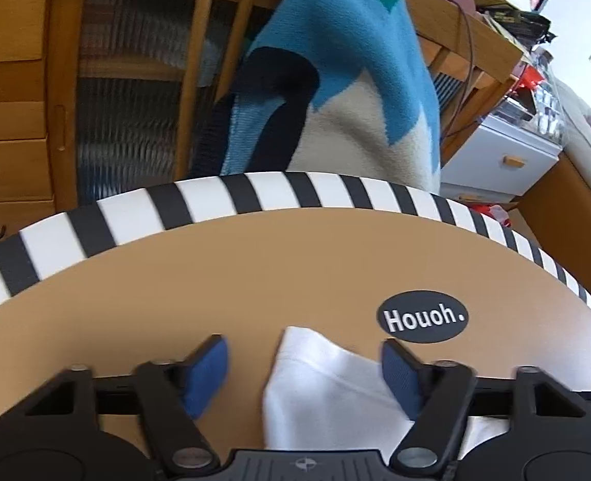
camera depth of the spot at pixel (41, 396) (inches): 2.8
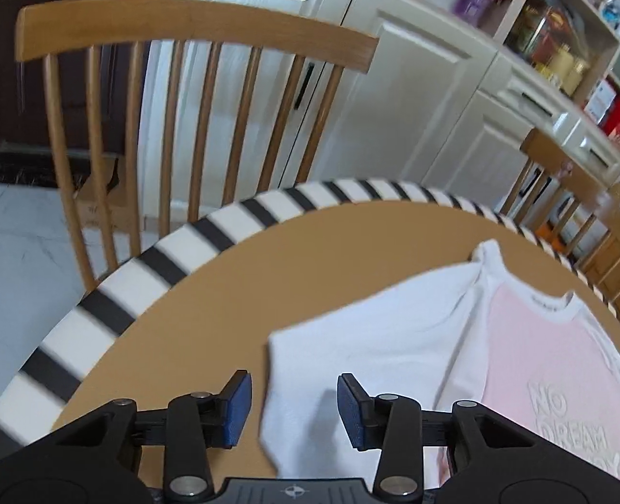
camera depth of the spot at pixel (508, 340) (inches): 9.9
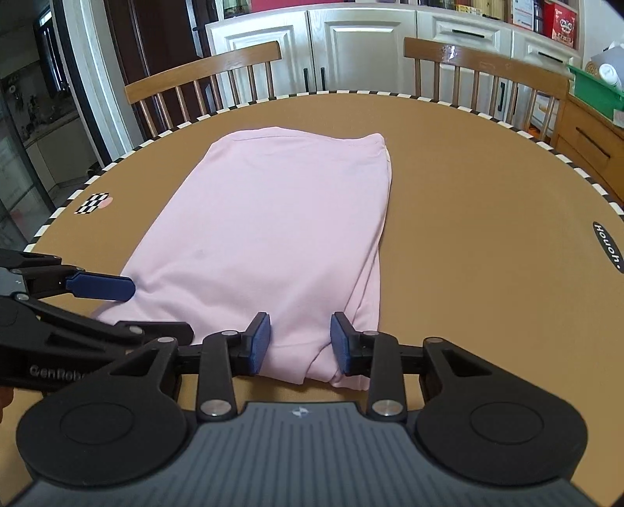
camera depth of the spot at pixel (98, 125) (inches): 56.5
